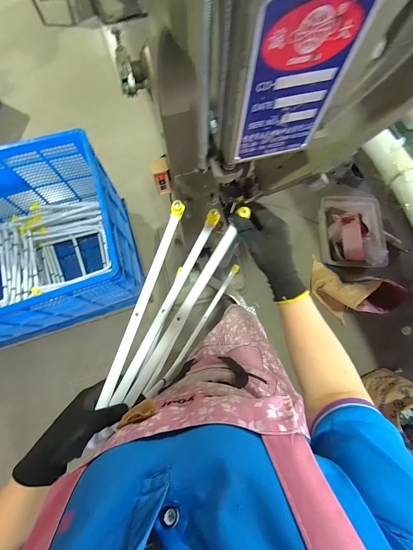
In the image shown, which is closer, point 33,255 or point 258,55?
point 258,55

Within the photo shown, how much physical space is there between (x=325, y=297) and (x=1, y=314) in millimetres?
1625

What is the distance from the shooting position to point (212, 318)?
4.328 feet

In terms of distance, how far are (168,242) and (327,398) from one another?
0.33 m

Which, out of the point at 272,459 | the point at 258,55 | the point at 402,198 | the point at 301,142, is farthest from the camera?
the point at 402,198

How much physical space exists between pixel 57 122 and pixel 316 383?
239.8 cm

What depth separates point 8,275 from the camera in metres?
1.14

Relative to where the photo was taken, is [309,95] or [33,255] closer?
[309,95]

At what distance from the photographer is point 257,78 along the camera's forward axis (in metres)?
0.14

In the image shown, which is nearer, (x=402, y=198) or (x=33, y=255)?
(x=402, y=198)

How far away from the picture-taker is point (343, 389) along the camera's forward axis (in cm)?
30.2

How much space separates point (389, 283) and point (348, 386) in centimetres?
115.0

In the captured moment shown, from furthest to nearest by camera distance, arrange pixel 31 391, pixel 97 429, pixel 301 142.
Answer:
pixel 31 391
pixel 97 429
pixel 301 142

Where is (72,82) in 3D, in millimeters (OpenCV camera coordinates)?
(-1161, -1662, 2022)

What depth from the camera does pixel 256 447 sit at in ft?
0.64

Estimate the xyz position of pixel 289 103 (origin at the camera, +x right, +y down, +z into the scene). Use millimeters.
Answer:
(60, -124, 169)

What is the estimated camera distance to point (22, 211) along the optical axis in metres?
1.27

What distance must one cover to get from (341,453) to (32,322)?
1.26 metres

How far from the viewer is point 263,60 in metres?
0.14

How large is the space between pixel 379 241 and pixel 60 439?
69.31 inches

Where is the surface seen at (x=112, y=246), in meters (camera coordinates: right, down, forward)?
(-0.337, -0.103, 0.839)

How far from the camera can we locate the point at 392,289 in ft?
3.87

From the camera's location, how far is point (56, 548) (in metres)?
0.17
